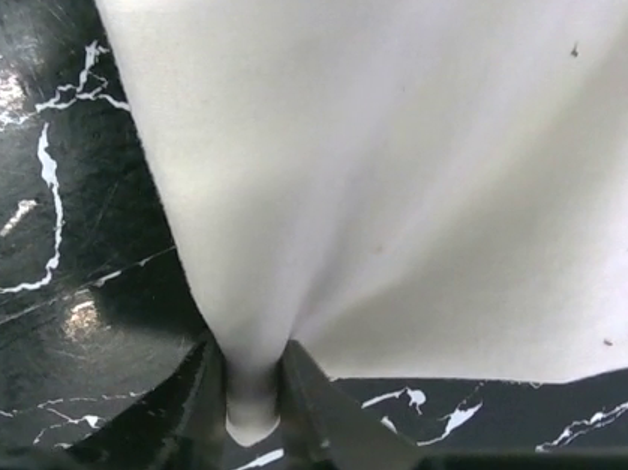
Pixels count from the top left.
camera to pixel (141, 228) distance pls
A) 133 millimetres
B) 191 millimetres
A
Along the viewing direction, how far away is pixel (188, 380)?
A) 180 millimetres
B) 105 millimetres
B
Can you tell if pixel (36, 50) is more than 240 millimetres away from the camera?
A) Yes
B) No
B
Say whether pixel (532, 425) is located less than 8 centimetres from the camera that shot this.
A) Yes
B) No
B
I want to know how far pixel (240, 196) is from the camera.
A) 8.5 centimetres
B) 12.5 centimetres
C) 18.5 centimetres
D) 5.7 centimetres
B
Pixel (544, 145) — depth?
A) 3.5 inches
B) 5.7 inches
B
